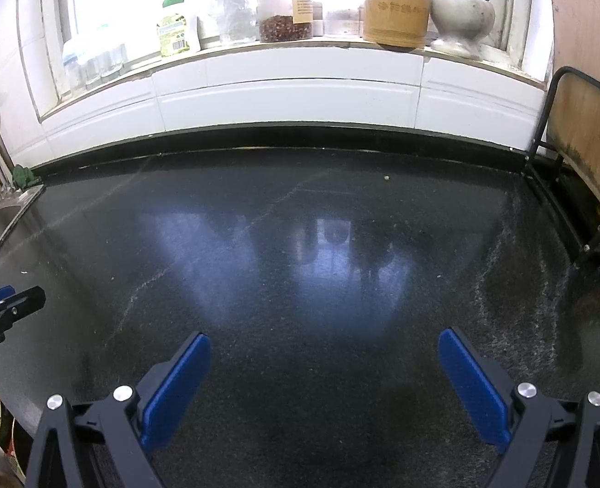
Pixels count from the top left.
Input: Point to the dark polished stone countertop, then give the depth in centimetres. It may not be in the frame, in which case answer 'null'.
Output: column 325, row 251, 28 centimetres
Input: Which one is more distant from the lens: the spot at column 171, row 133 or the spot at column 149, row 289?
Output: the spot at column 171, row 133
